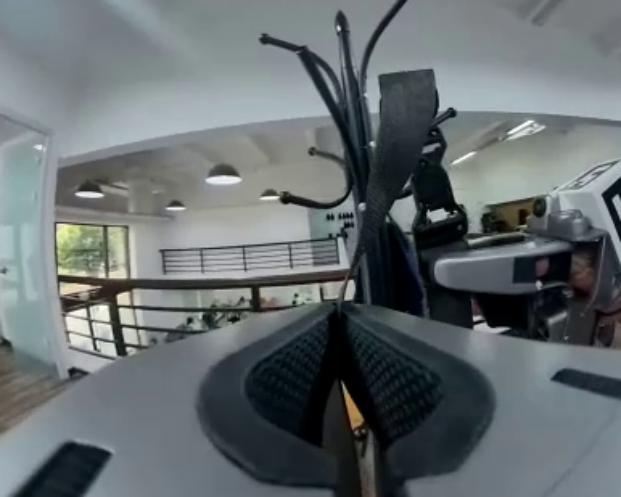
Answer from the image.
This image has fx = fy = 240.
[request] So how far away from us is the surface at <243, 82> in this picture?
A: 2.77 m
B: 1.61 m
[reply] B: 1.61 m
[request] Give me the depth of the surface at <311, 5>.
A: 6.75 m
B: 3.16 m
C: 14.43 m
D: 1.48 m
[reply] D: 1.48 m
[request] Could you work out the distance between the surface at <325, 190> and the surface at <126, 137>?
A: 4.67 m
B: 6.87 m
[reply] A: 4.67 m
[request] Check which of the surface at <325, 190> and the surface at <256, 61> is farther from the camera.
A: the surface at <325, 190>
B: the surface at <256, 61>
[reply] A: the surface at <325, 190>
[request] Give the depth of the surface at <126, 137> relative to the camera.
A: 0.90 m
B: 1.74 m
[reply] B: 1.74 m
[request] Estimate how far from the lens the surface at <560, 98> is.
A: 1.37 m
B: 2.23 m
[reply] A: 1.37 m
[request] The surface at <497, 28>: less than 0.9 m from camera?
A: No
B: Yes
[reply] A: No
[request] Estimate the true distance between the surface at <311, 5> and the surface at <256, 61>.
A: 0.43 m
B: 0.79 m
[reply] B: 0.79 m
